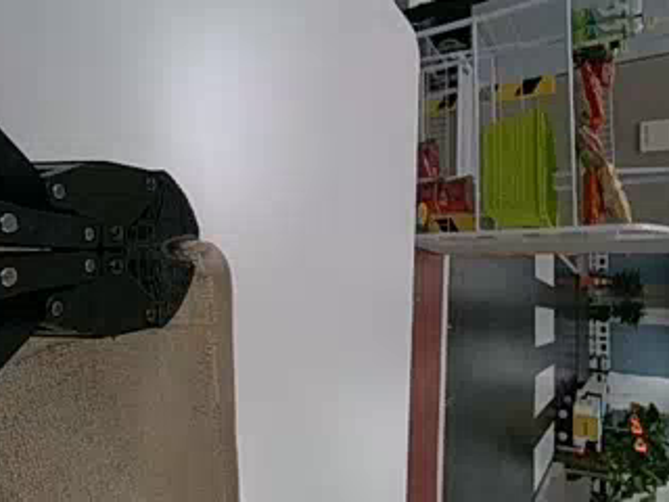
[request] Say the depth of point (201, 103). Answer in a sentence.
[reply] Along the camera's viewing axis, point (201, 103) is 0.288 m out.
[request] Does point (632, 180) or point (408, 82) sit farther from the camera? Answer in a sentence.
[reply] Of the two, point (632, 180) and point (408, 82), the farther is point (632, 180).
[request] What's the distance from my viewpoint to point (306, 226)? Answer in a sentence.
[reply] The camera sees point (306, 226) at a depth of 0.379 m.
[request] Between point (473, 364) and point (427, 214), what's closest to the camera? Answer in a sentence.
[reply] Checking point (473, 364) against point (427, 214), the one with less depth is point (427, 214).
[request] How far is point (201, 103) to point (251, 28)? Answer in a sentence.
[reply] Measured in 3D, the distance from point (201, 103) to point (251, 28) is 0.082 m.
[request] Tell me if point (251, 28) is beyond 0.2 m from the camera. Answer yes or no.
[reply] Yes
